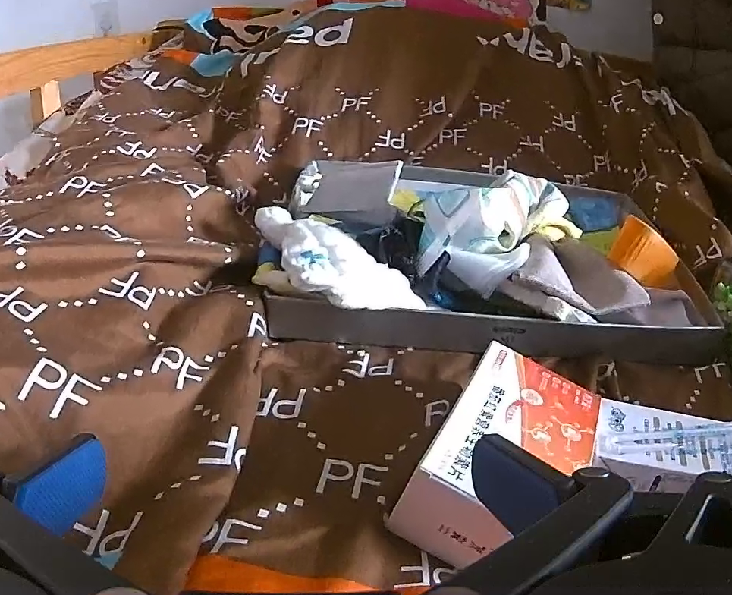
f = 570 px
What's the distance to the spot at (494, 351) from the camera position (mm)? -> 326 millimeters
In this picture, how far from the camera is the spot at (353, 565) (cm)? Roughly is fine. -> 23 centimeters
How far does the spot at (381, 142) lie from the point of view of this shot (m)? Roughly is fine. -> 0.64 meters
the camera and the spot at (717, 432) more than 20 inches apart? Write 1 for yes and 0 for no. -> 0
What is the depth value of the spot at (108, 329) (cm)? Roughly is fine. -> 30 centimeters
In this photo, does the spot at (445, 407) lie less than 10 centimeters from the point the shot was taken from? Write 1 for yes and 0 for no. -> 0
